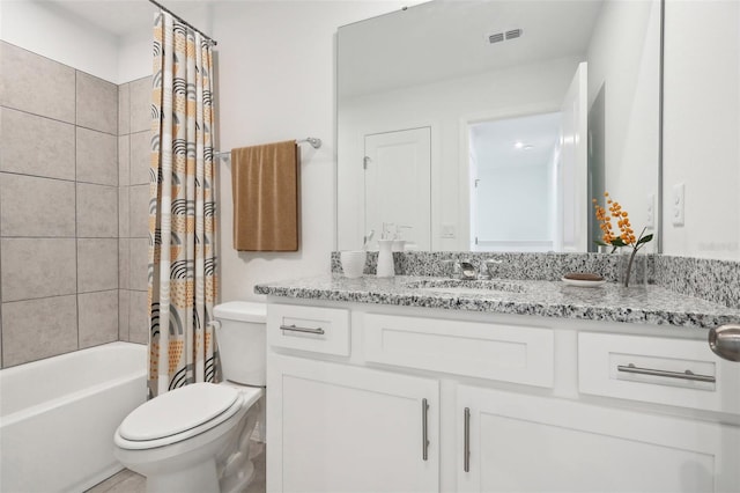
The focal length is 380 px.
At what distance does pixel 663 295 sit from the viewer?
3.34 feet

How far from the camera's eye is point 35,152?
2.11m

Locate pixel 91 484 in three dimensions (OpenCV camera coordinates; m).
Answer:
(-1.27, 1.08, 1.72)

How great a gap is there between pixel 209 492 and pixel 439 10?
2.21 m

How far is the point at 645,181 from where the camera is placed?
50.6 inches

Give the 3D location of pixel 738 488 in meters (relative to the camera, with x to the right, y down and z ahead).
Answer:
(0.72, 0.48, 0.74)

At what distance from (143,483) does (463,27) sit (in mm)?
2532

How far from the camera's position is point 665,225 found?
120cm

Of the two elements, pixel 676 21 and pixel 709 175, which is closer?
pixel 709 175

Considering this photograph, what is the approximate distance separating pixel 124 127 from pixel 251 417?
2.10m

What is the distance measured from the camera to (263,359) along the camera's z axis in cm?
173

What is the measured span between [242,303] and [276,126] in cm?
95

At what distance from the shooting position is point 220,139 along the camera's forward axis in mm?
2207

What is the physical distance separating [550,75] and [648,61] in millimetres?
309

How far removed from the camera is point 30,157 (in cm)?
210

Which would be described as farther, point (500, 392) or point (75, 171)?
point (75, 171)

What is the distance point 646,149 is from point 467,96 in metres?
0.69

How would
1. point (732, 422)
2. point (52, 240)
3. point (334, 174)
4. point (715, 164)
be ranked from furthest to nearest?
point (52, 240) > point (334, 174) > point (715, 164) > point (732, 422)

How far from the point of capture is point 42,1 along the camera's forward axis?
216 centimetres

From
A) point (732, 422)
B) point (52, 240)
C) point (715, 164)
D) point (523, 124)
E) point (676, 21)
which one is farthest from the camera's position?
point (52, 240)

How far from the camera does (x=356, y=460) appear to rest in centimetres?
113

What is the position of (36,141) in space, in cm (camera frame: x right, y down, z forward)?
(-188, -59, 212)

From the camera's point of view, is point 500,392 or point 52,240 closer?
point 500,392
